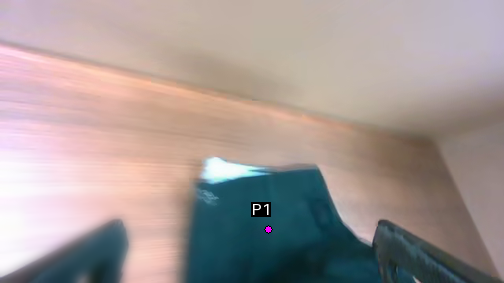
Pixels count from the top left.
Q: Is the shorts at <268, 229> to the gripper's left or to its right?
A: right
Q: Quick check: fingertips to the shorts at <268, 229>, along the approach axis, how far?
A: 21.1 cm
